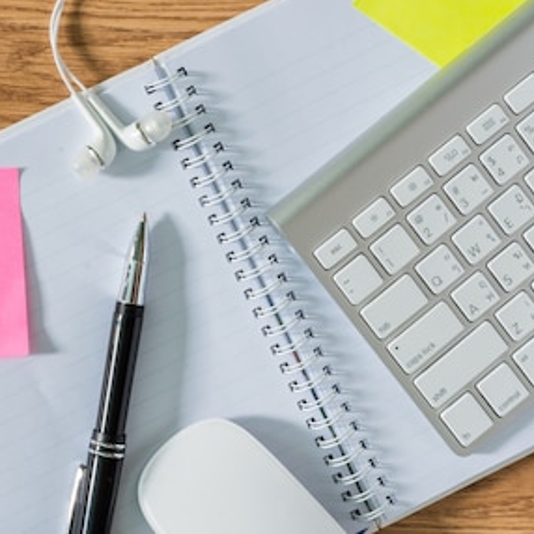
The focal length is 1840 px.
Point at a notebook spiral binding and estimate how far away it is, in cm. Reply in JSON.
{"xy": [271, 295], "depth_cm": 75.7}
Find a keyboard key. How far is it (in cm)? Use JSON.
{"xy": [460, 365], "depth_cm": 73.8}
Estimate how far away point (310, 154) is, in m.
0.758
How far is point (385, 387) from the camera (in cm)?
75.9
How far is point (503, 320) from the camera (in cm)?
73.7
